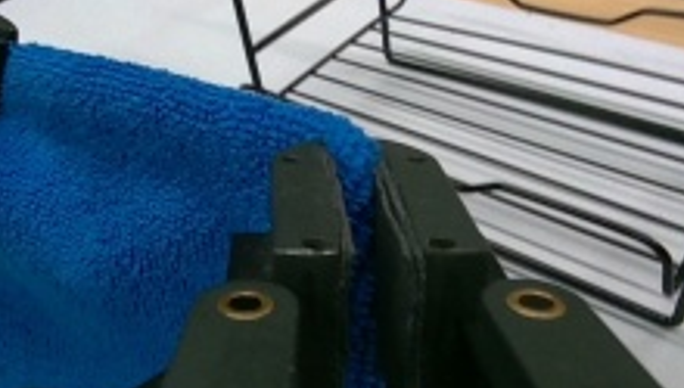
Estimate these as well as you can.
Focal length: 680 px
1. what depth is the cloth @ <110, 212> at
14.1 cm
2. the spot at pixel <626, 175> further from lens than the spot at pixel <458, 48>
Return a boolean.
False
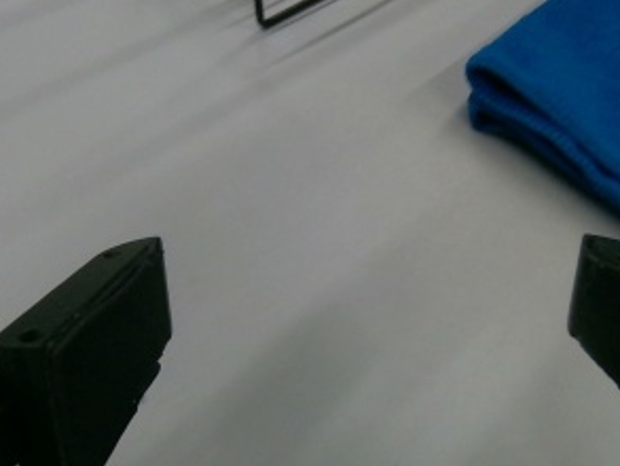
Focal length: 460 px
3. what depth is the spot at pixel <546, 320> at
15.8 cm
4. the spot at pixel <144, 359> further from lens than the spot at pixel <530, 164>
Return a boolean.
False
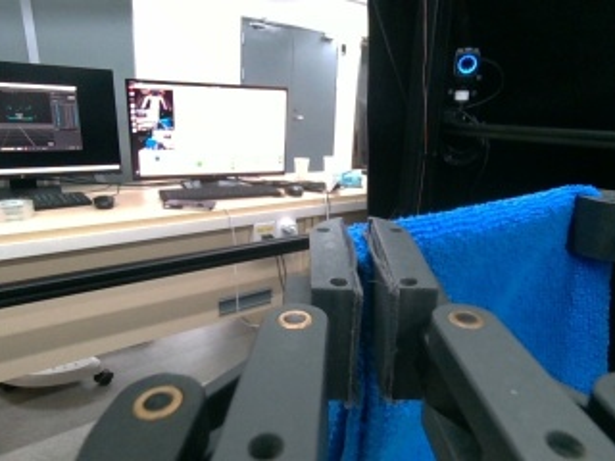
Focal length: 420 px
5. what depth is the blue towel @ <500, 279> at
15.7 cm
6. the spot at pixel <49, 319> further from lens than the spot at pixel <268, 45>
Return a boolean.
False
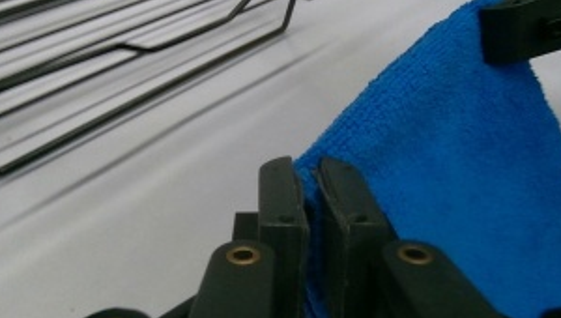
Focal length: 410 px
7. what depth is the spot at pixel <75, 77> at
21.9 cm
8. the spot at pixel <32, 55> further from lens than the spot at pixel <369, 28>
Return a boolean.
False
